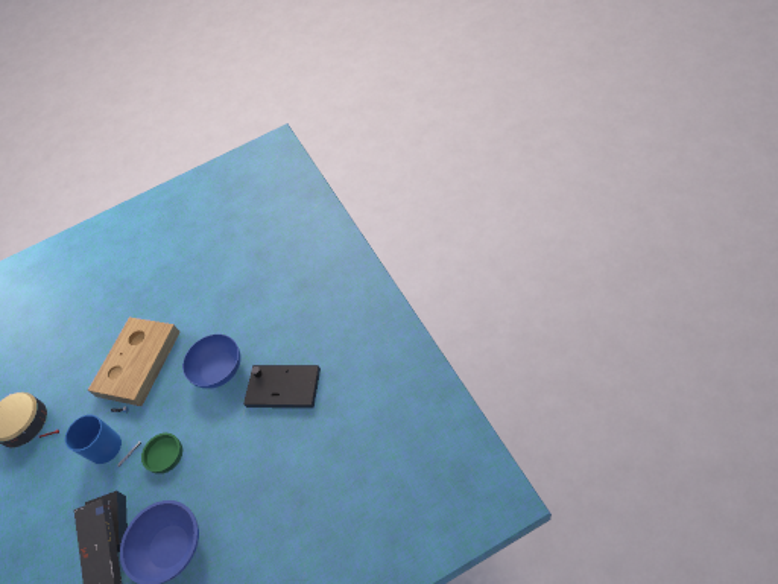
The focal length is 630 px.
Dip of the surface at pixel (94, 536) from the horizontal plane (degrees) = 13
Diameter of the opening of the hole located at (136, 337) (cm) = 3.0
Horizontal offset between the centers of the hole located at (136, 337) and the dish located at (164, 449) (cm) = 21.7
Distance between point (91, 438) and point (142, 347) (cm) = 16.0
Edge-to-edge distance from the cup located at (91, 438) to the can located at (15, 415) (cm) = 9.8
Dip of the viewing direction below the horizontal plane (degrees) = 54
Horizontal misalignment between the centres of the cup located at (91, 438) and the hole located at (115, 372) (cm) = 11.9
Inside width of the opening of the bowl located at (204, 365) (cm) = 9.0
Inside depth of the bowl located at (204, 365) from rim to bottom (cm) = 3.0
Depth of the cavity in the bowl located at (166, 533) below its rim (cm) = 3.0
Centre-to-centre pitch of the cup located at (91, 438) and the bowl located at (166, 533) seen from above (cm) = 20.9
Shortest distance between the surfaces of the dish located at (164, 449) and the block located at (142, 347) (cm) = 7.2
